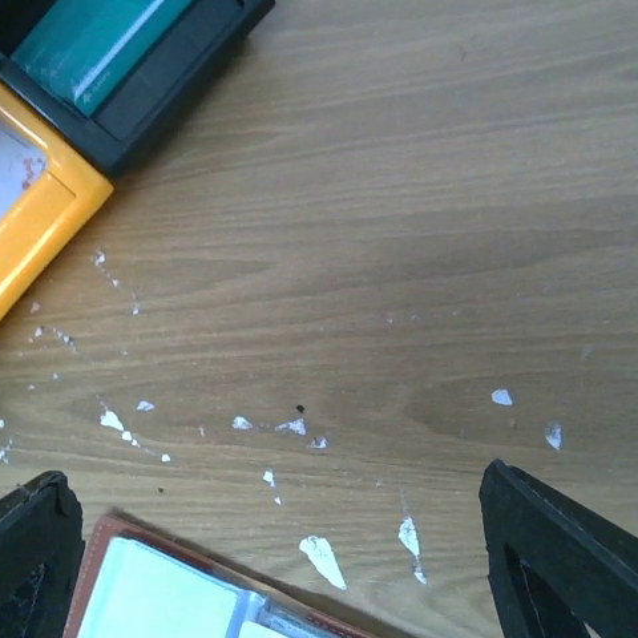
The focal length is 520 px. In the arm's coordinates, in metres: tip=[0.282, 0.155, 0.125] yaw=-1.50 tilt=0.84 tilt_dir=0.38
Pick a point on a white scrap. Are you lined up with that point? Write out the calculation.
White scrap: at (317, 548)
Where the gripper would land, going straight down: (379, 499)
Error right in the picture ≈ -0.025 m
Error up in the picture ≈ -0.018 m
Picture right, in the arm's axes = (cos(yaw), sin(yaw)) = (cos(-1.50), sin(-1.50)) = (0.071, -0.997)
Picture up, in the arm's axes = (-sin(yaw), cos(yaw)) = (0.997, 0.071)
Move = error right · picture right + error up · picture up = -0.025 · (0.071, -0.997) + (-0.018) · (0.997, 0.071) = (-0.020, 0.024) m
Target = tip + move = (0.282, 0.155) + (-0.020, 0.024) = (0.262, 0.179) m
Length of the move = √((-0.020)² + 0.024²) = 0.031 m
Lined up (within 0.02 m)? 0.031 ≥ 0.02, so no
